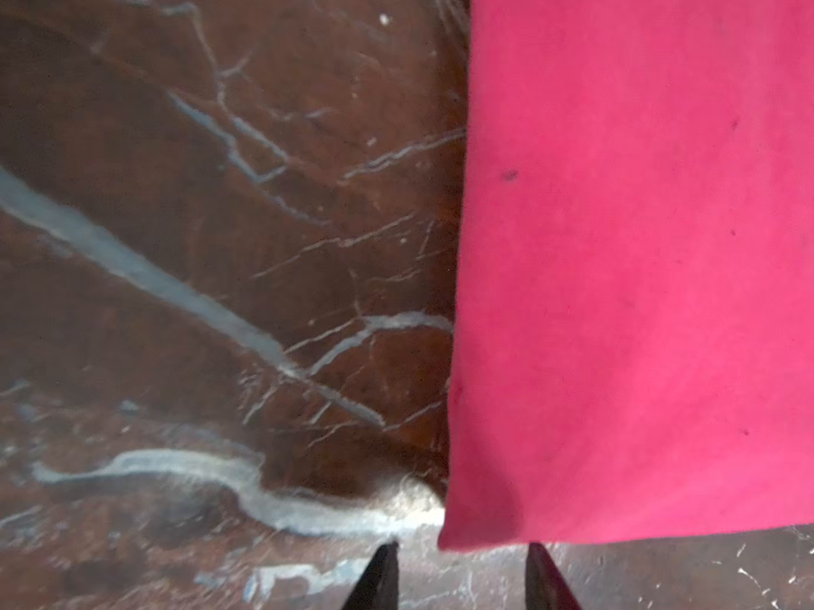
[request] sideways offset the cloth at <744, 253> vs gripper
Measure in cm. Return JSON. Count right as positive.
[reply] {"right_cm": 8.5}
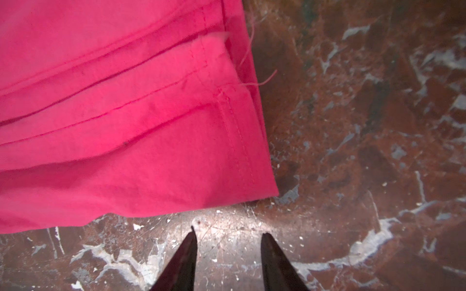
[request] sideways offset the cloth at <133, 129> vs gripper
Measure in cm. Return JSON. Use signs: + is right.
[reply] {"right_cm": -6.1}
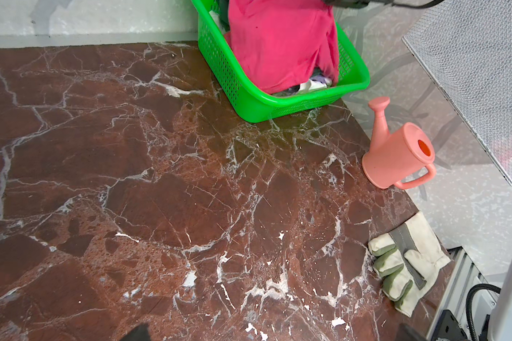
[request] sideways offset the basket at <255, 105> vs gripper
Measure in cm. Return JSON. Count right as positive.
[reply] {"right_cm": -2.3}
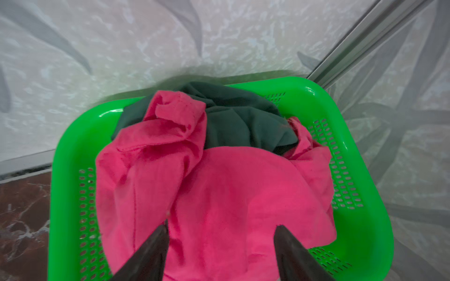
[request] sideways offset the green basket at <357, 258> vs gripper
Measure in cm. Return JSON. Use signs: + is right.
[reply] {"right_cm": 17.8}
